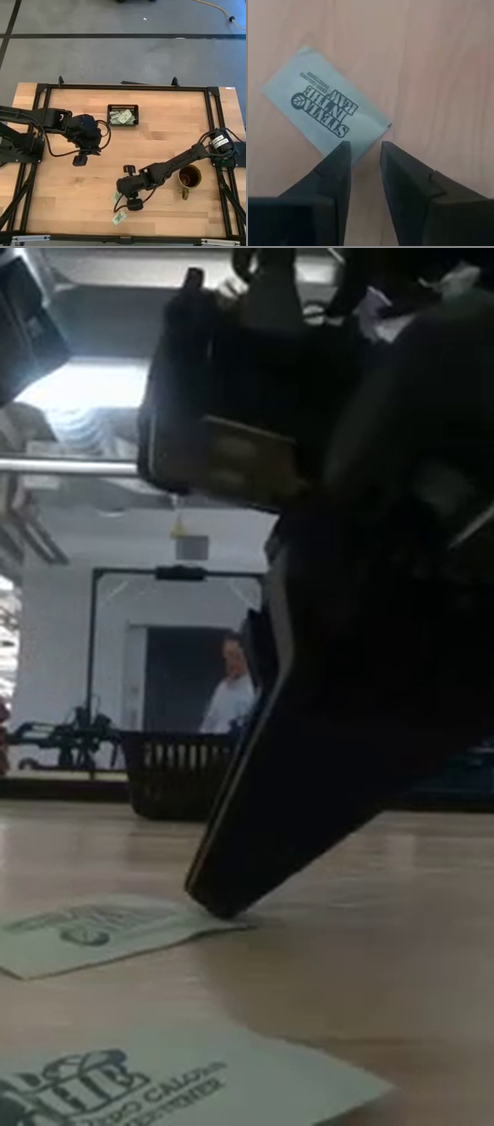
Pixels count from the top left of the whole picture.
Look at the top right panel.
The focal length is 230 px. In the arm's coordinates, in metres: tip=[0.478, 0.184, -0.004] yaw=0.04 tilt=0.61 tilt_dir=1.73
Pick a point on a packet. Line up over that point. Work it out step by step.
Packet: at (326, 110)
Where the gripper would land: (365, 159)
Gap right in the image ≈ -0.018 m
Gap up in the image ≈ 0.024 m
Image right, in the arm's axes = (cos(yaw), sin(yaw)) = (cos(0.04), sin(0.04)) = (0.999, 0.040)
Image up, in the arm's axes = (-sin(yaw), cos(yaw)) = (-0.040, 0.999)
Move = gap right × image right + gap up × image up = -0.018 × (0.999, 0.040) + 0.024 × (-0.040, 0.999) = (-0.019, 0.023) m
Goal = tip + move = (0.478, 0.184) + (-0.019, 0.023) = (0.459, 0.207) m
Length of the move = √((-0.019)² + 0.023²) = 0.030 m
Already lined up (within 0.02 m)? 0.030 ≥ 0.02, so no
